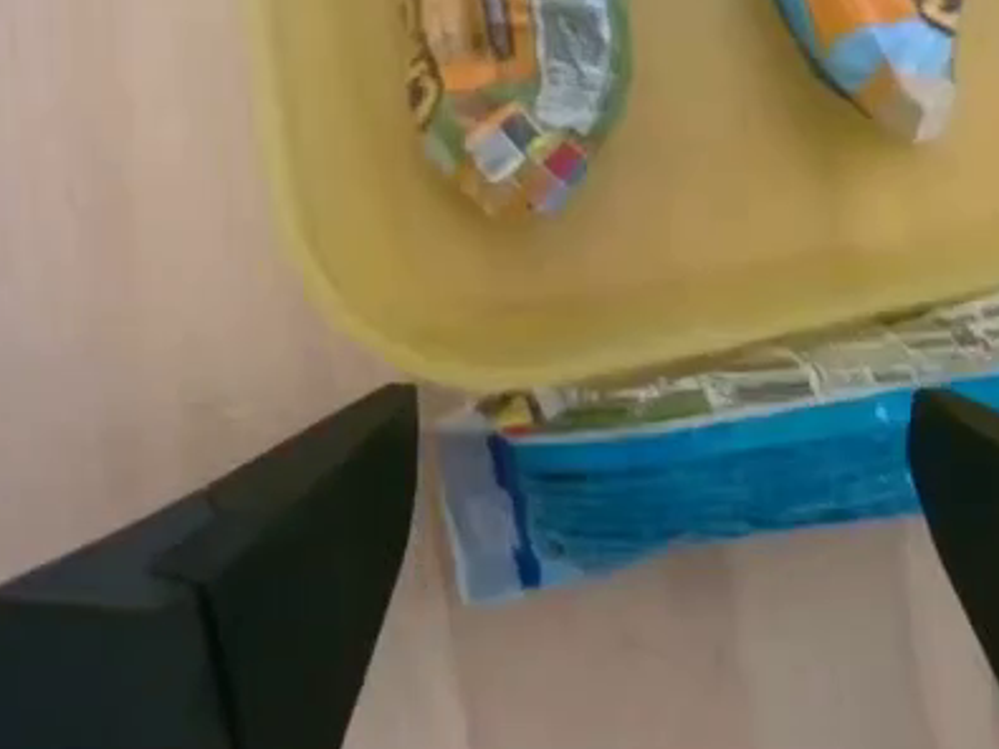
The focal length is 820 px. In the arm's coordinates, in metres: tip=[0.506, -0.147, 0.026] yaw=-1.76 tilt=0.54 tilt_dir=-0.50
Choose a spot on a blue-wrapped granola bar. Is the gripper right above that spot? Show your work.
Blue-wrapped granola bar: pixel (792, 476)
Going straight down, the gripper lands at: (663, 444)
Gap right in the picture ~ 0.018 m
Gap up in the picture ~ -0.005 m
Picture right, in the arm's axes = (cos(yaw), sin(yaw)) = (cos(-1.76), sin(-1.76)) = (-0.188, -0.982)
Picture up, in the arm's axes = (-sin(yaw), cos(yaw)) = (0.982, -0.188)
Move = gap right * picture right + gap up * picture up = 0.018 * (-0.188, -0.982) + (-0.005) * (0.982, -0.188) = (-0.008, -0.017) m
Target = tip + move = (0.506, -0.147) + (-0.008, -0.017) = (0.498, -0.164) m
Distance to move = sqrt((-0.008)**2 + (-0.017)**2) = 0.019 m
Lined up (within 0.02 m)? 0.019 < 0.02, so yes
